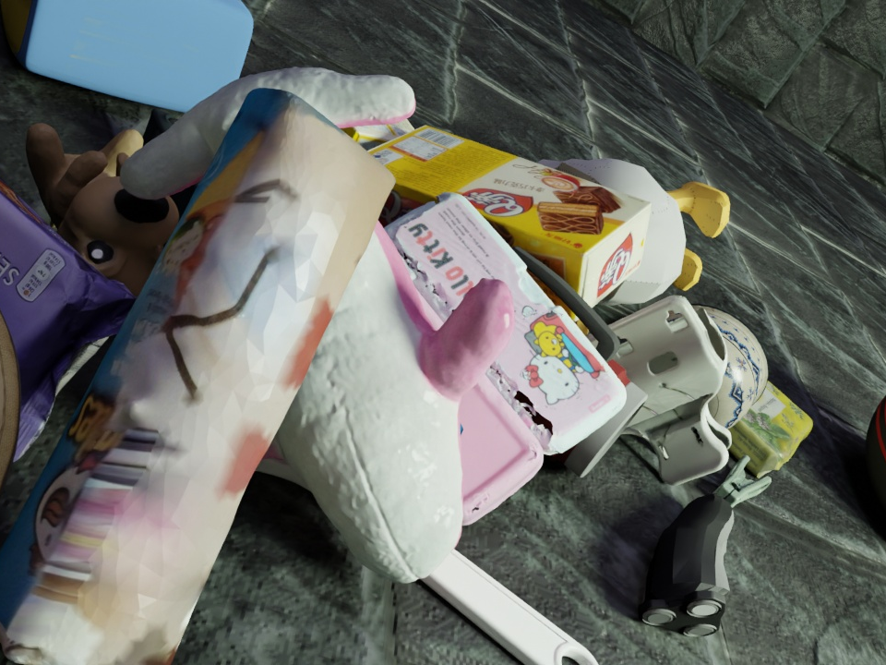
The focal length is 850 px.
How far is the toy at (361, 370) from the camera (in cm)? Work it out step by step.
Edges: (199, 101), (456, 546)
Physical size parallel to the image plane ≈ 27.3 cm
Size in pixels = √((456 - 199)² + (546 - 101)²) = 514 px
Depth = focal length · physical size / size in pixels = 850 · 27.3 / 514 = 45.1 cm
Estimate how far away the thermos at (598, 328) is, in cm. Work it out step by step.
Edges: (537, 257), (575, 474)
Physical size parallel to the image plane ≈ 16.0 cm
Size in pixels = √((575 - 537)² + (474 - 257)²) = 220 px
Depth = focal length · physical size / size in pixels = 850 · 16.0 / 220 = 61.8 cm
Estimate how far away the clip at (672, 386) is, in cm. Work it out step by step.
Edges: (663, 297), (682, 483)
Physical size parallel to the image plane ≈ 15.0 cm
Size in pixels = √((682 - 663)² + (483 - 297)²) = 187 px
Depth = focal length · physical size / size in pixels = 850 · 15.0 / 187 = 68.2 cm
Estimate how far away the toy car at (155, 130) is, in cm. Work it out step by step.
Edges: (155, 108), (183, 213)
Physical size parallel to the image plane ≈ 7.6 cm
Size in pixels = √((183 - 155)² + (213 - 108)²) = 109 px
Depth = focal length · physical size / size in pixels = 850 · 7.6 / 109 = 59.3 cm
